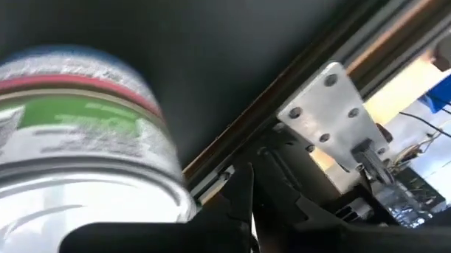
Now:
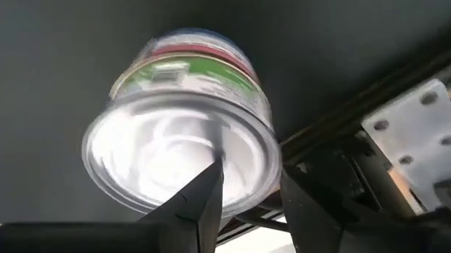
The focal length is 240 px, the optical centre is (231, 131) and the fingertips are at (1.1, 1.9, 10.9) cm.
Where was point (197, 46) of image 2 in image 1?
[42, 77]
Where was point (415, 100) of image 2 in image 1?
[319, 84]
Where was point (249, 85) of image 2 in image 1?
[128, 114]
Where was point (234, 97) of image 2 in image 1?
[98, 146]
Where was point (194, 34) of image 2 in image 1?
[44, 56]
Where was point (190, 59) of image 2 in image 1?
[27, 101]
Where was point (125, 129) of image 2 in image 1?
out of view
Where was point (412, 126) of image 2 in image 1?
[323, 106]
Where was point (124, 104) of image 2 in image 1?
out of view
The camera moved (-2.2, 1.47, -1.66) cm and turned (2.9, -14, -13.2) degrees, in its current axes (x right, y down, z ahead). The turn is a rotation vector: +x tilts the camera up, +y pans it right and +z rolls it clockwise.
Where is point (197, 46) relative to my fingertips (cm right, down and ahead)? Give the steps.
In image 1: (42, 77)
Lens distortion: small
Corrected for the turn = (42, 77) rotated by (-2.9, 14, 13.2) degrees = (137, 66)
Parallax in x = 137 - 197 = -60 px
Pixels from centre = 137 - 231 = -94 px
Depth = (focal length * move right - pixels from centre * move ahead) / parallax = (240 * (-2.2) - (-94) * (-1.66)) / (-60) = (-528 - 156.04) / (-60) = -684.04 / (-60) = 11.4 cm
Right of the camera = (x - centre x) * depth / focal length = (197 - 231) * 11.4 / 240 = -1.6 cm
Down from the camera = (y - centre y) * depth / focal length = (46 - 131) * 11.4 / 240 = -4.0 cm
From the fingertips = (right, down, depth) - fingertips = (-1.6, -4.0, 11.4) - (1.1, 1.9, 10.9) = (-2.7, -5.9, 0.5) cm
Between the fingers? no
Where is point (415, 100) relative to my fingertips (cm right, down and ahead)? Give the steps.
In image 1: (319, 84)
Lens distortion: small
Corrected for the turn = (319, 84) rotated by (-2.9, 14, 13.2) degrees = (401, 122)
Parallax in y = 122 - 100 = 22 px
Pixels from centre = 122 - 131 = -9 px
Depth = (focal length * move down - pixels from centre * move ahead) / parallax = (240 * 1.47 - (-9) * (-1.66)) / 22 = (352.8 - 14.94) / 22 = 337.86 / 22 = 15.4 cm
Right of the camera ~ 12.0 cm
Down from the camera ~ -2.0 cm
From the fingertips = (right, down, depth) - fingertips = (12.0, -2.0, 15.4) - (1.1, 1.9, 10.9) = (10.9, -3.9, 4.5) cm
Between the fingers? no
